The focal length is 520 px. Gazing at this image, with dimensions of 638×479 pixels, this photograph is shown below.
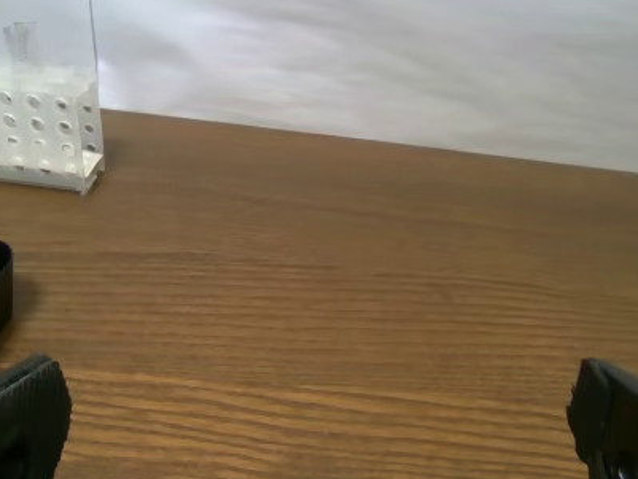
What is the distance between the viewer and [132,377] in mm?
298

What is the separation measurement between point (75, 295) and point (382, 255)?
23.4cm

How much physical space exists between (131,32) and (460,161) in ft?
1.311

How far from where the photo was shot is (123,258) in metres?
0.386

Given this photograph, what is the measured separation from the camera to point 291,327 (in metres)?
0.352

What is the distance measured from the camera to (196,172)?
508 millimetres

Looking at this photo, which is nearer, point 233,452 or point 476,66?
point 233,452

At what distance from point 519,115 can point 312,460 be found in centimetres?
49.5

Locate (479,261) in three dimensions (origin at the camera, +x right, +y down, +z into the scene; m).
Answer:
(0.138, 0.019, 0.449)

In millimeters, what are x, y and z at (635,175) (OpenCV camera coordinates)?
(404, -81, 661)

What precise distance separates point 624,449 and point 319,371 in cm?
25.0

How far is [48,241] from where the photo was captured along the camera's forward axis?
38.9 centimetres

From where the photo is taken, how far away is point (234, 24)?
1.821 ft

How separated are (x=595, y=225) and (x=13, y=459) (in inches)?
22.18

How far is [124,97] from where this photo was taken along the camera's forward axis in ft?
1.964

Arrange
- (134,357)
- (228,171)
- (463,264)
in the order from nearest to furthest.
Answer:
(134,357) → (463,264) → (228,171)

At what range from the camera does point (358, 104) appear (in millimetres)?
607

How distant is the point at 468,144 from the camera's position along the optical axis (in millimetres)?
638

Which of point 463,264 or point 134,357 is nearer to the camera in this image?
point 134,357

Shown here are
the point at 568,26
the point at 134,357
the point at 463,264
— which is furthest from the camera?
the point at 568,26

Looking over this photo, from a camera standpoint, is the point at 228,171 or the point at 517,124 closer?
the point at 228,171

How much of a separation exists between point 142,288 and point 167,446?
12.6 cm

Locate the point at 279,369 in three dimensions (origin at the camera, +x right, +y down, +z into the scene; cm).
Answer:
(-2.4, 7.9, 31.9)
